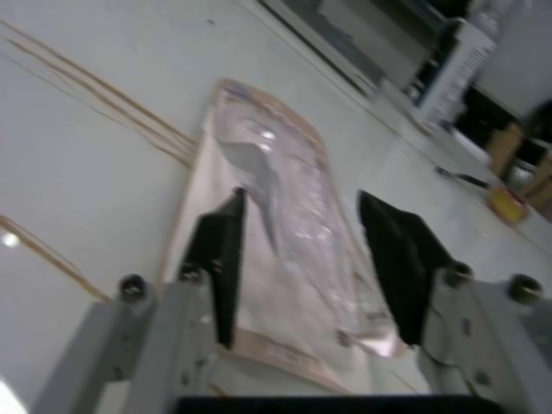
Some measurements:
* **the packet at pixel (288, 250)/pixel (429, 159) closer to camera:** the packet at pixel (288, 250)
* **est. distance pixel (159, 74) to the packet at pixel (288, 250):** 5.6in
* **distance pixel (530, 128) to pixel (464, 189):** 17.2in
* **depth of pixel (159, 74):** 8.3in
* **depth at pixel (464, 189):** 16.6in
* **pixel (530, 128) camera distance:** 26.5in
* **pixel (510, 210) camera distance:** 16.2in
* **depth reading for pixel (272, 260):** 5.8in
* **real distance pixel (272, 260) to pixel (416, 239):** 2.8in
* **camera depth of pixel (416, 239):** 3.9in
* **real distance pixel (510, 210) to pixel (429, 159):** 5.2in
